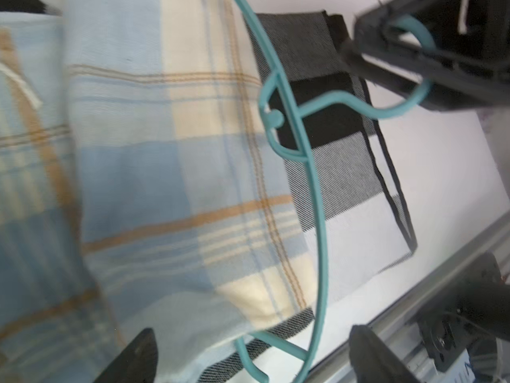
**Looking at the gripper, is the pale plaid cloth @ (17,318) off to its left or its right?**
Should be left.

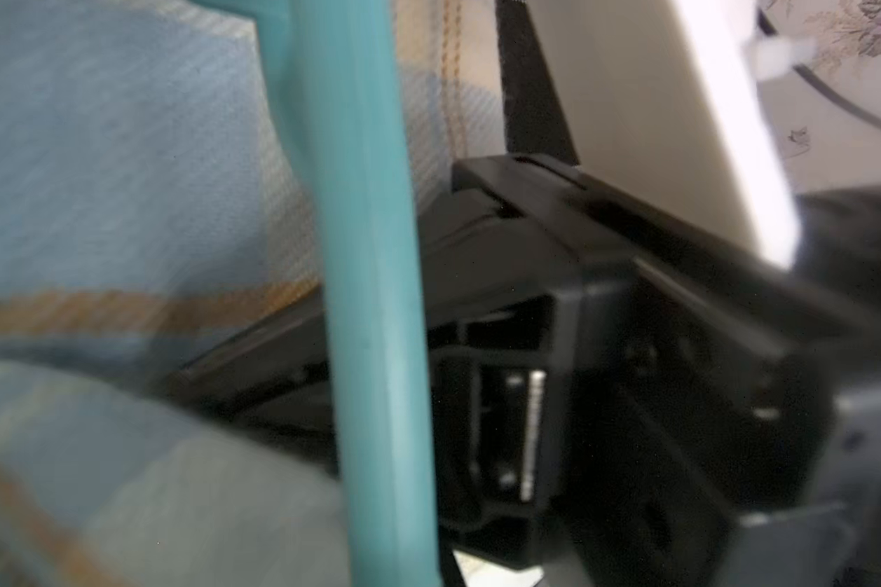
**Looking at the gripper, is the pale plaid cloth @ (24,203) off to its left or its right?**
Should be left.

